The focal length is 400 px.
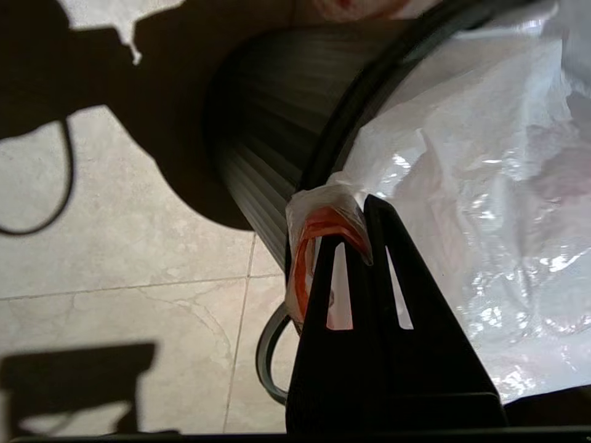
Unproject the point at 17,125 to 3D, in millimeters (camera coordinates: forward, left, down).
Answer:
(350, 229, -80)

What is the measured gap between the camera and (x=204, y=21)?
0.38 meters

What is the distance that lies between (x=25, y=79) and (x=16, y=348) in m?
0.27

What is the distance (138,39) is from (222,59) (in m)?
0.07

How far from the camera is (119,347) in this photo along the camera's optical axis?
476mm

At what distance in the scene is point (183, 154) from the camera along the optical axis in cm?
41.8

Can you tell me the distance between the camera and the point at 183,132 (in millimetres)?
410

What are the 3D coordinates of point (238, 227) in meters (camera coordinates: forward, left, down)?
(0.481, 0.067, 0.007)

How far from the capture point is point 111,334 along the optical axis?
46.4 centimetres

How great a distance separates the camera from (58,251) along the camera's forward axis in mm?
404

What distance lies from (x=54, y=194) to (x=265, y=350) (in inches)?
12.93

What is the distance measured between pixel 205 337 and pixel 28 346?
0.19 metres

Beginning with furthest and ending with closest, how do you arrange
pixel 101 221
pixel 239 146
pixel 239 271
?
pixel 239 271 > pixel 101 221 > pixel 239 146

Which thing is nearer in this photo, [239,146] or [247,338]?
[239,146]

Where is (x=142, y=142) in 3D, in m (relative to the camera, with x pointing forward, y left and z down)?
(0.397, 0.146, -0.076)

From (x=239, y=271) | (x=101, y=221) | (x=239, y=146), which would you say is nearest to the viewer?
(x=239, y=146)

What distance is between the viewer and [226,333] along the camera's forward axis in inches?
21.19

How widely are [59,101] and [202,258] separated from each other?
21.0 centimetres

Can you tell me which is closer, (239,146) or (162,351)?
(239,146)

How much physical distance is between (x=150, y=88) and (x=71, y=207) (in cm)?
13.4

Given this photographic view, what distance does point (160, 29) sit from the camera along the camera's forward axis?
14.39 inches

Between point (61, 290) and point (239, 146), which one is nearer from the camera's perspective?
point (239, 146)

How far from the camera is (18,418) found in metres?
0.46
